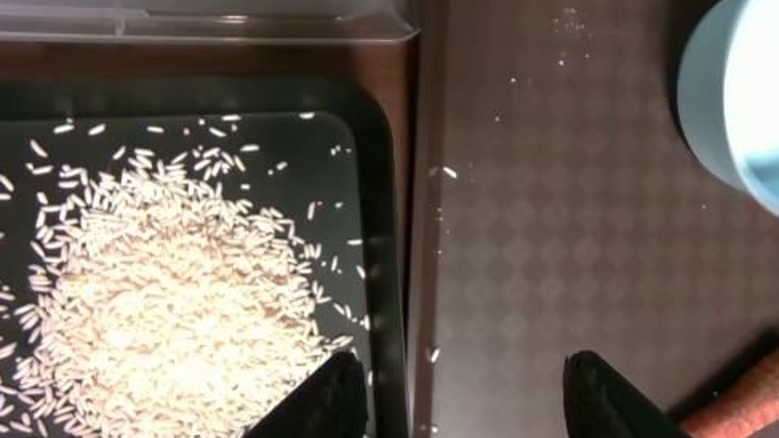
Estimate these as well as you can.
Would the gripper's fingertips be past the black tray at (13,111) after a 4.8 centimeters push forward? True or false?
false
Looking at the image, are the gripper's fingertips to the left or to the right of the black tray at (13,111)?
right
